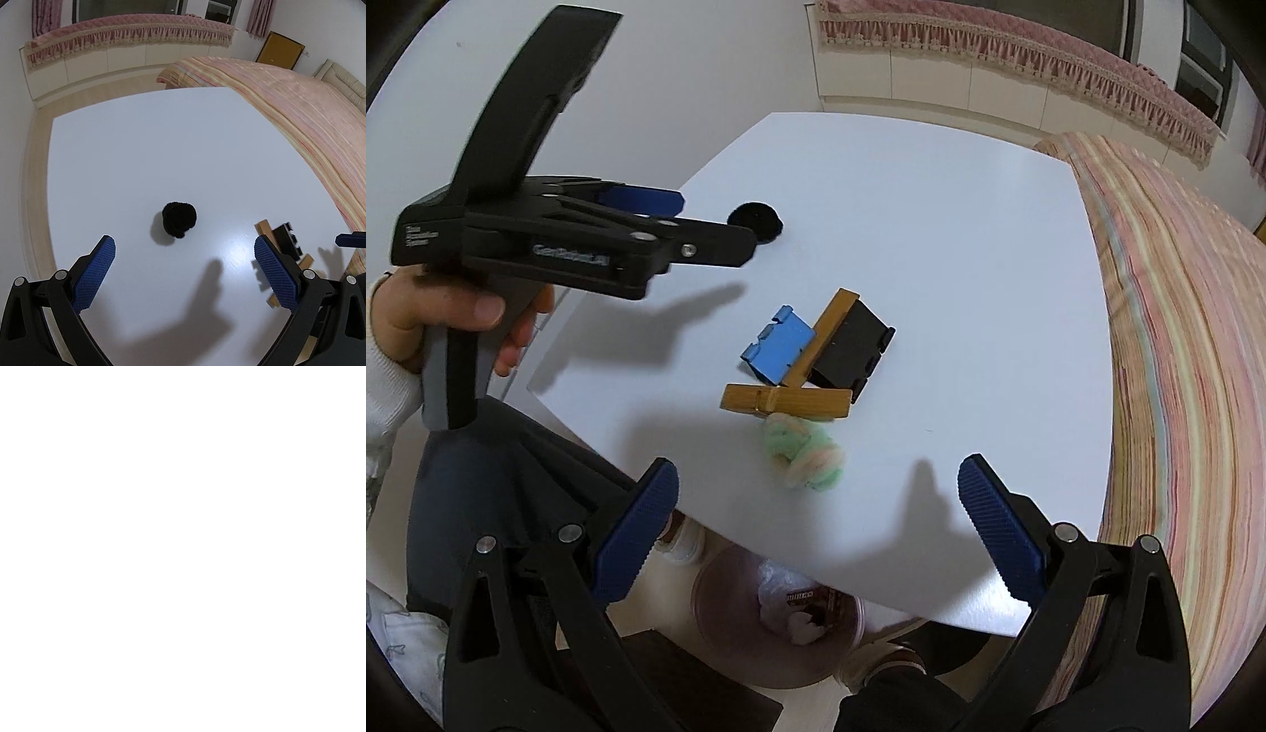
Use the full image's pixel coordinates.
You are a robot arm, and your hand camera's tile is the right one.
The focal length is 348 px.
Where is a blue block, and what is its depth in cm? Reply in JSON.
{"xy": [780, 345], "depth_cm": 15.4}
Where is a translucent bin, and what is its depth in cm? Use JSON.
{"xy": [780, 620], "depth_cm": 46.4}
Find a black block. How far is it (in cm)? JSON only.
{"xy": [853, 350], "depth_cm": 15.2}
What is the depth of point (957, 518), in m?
0.121
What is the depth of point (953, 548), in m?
0.116
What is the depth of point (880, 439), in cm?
14.2
